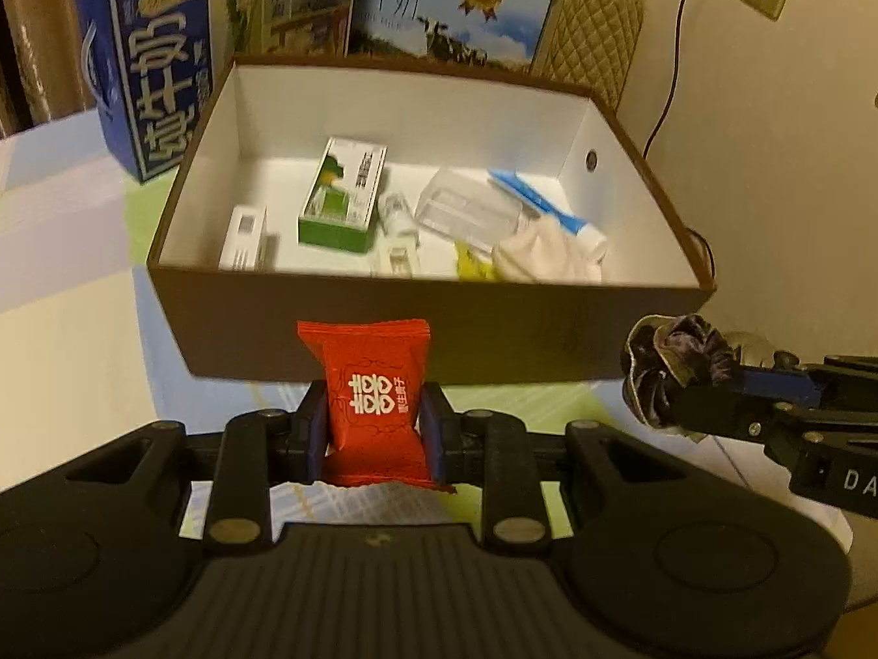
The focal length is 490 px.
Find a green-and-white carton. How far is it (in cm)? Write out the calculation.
Position in the image: (345, 195)
Endpoints: (310, 190), (375, 199)
Size in pixels = √((375 - 310)² + (199 - 190)²) = 66 px
Physical size ≈ 5.5 cm
Depth = focal length × physical size / size in pixels = 490 × 5.5 / 66 = 40.8 cm
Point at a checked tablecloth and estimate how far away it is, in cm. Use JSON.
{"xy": [19, 277], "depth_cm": 34.1}
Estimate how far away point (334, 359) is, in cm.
14.8
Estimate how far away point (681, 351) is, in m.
0.167
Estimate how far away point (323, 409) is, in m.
0.130
